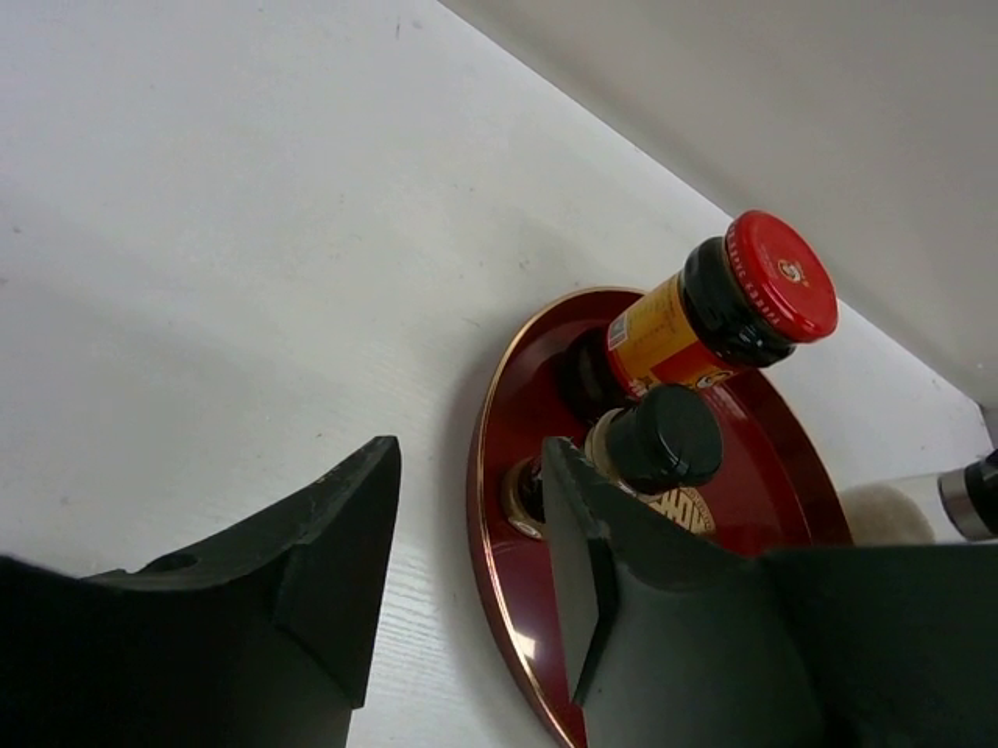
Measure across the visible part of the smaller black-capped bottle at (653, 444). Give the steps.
Real size ≈ 3.4 cm
Endpoints: (633, 405), (676, 486)
Size in the image = sqrt((676 - 633)^2 + (486 - 405)^2) = 92 px
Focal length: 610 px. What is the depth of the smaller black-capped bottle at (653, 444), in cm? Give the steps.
Depth = focal length * real size / size in the image = 610 * 3.4 / 92 = 22.5 cm
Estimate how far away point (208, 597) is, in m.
0.053
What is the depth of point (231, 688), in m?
0.061
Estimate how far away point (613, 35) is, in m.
0.500
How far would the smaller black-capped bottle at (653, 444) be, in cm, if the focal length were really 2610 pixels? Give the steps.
Depth = focal length * real size / size in the image = 2610 * 3.4 / 92 = 96.5 cm
